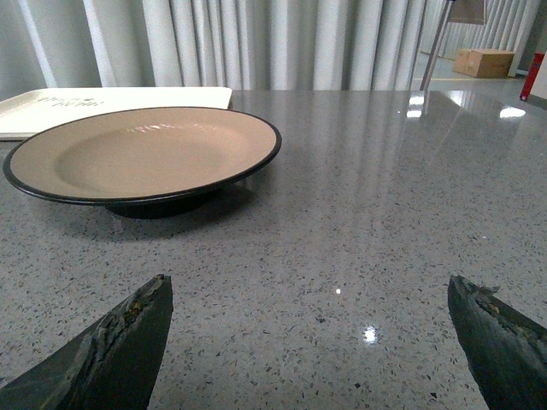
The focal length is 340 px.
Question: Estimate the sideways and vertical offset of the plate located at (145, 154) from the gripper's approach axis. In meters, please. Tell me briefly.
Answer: Move 0.141 m left and 0.056 m down.

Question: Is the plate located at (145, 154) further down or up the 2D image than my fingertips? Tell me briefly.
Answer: The plate located at (145, 154) is further up in the 2D image.

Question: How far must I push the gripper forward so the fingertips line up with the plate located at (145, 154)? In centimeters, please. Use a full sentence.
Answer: Ignoring sideways offset, the plate located at (145, 154) is ahead of the fingertips along the gripper's axis by 25.5 cm.

